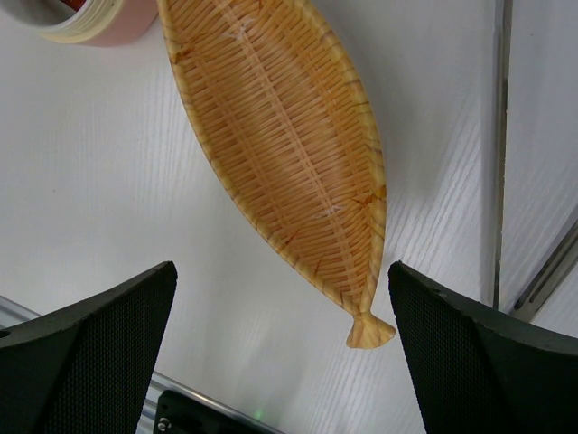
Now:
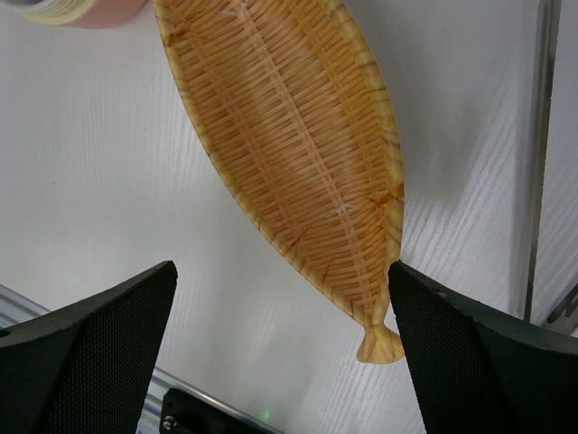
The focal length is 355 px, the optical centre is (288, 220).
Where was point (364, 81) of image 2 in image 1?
[350, 96]
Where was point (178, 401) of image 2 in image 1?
[173, 403]
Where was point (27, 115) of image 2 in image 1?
[31, 125]
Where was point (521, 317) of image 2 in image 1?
[491, 305]
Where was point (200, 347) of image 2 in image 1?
[195, 347]
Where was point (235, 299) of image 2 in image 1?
[230, 299]
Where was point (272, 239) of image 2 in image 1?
[268, 237]
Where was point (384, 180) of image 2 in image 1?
[368, 182]
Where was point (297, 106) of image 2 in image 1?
[290, 118]
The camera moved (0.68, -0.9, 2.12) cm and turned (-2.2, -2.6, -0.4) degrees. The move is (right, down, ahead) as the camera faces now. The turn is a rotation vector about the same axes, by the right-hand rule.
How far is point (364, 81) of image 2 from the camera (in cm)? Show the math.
Match in image 1: (350, 96)
Lens distortion: small
Without the rotation = (350, 96) rotated by (2.2, 2.6, 0.4) degrees = (369, 80)
Shift in x = 369 - 364 = 5 px, too small to triangulate
Depth ≈ 17.4 cm
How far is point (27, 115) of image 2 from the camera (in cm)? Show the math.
Match in image 1: (31, 125)
Lens distortion: small
Without the rotation = (31, 125) rotated by (2.2, 2.6, 0.4) degrees = (53, 112)
Shift in x = 53 - 27 = 26 px
Pixels from centre = 53 - 288 = -235 px
Depth = (focal length * move right - pixels from centre * move ahead) / shift = (355 * 0.68 - (-235) * 2.12) / 26 = (241.4 - (-498.2)) / 26 = 739.6 / 26 = 28.4 cm
